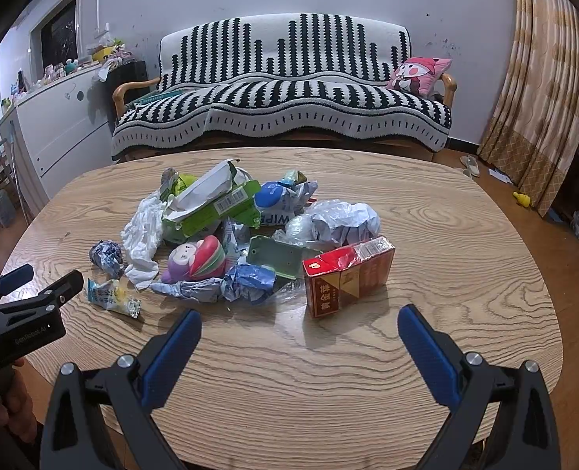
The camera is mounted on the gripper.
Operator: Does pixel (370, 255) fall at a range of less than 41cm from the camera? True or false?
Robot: True.
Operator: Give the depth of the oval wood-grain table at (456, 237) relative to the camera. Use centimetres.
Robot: 29.7cm.
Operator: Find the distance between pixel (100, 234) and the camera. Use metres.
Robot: 0.326m.
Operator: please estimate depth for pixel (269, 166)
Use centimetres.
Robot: 44.2cm.
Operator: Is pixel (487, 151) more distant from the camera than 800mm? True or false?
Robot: True.
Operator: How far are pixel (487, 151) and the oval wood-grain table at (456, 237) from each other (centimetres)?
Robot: 200.2cm.
